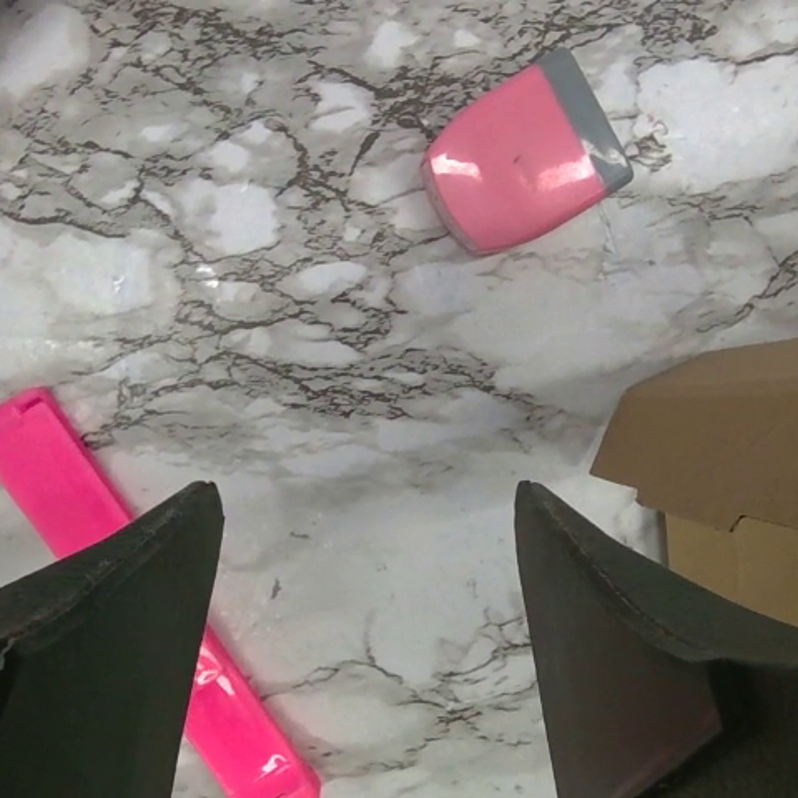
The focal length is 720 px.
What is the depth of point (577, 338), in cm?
23.3
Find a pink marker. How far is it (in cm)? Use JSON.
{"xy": [50, 472], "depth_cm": 21.3}
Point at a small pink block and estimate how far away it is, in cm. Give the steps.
Location: (522, 153)
Opposite edges: (436, 208), (602, 110)
Size in pixels = sqrt((602 - 436)**2 + (208 - 110)**2) = 193 px
Physical size ~ 5.4 cm
Depth = focal length * physical size / size in pixels = 720 * 5.4 / 193 = 20.1 cm
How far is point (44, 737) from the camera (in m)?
0.07
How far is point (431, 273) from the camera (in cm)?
22.5
